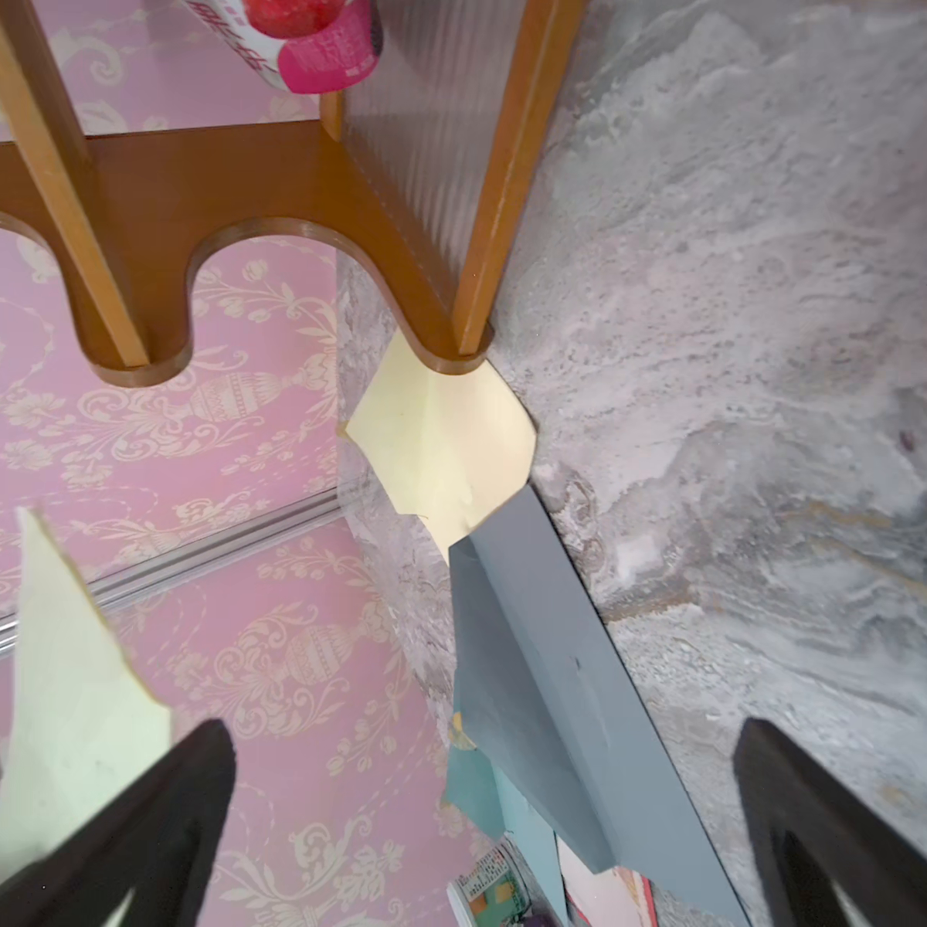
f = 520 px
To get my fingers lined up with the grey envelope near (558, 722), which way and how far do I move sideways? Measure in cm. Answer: Close to 5.3 cm to the right.
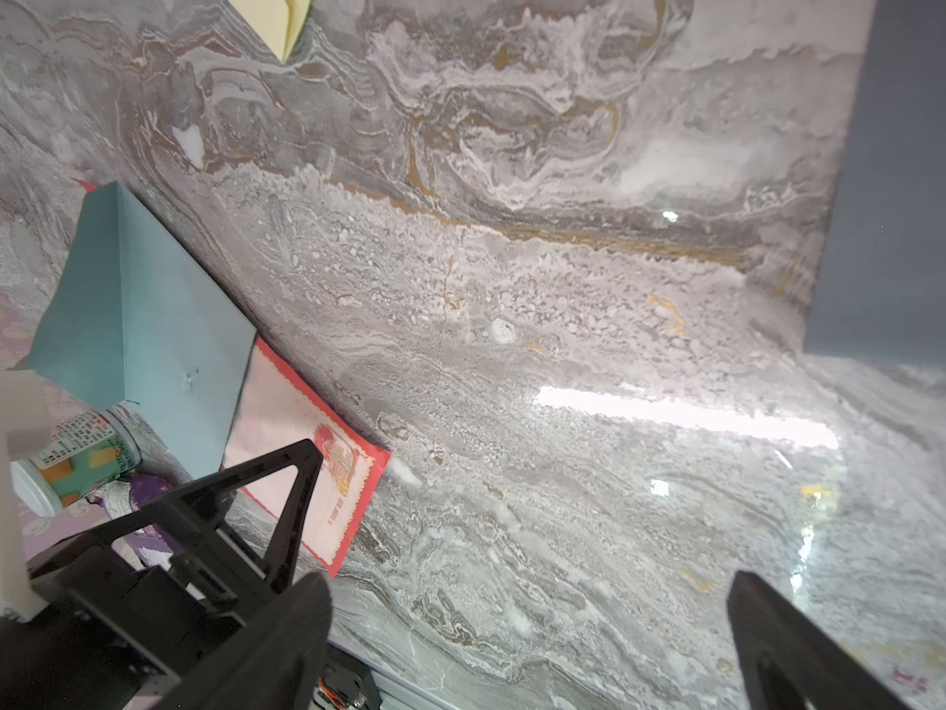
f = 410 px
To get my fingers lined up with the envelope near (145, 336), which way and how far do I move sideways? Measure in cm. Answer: Close to 27.7 cm to the left.
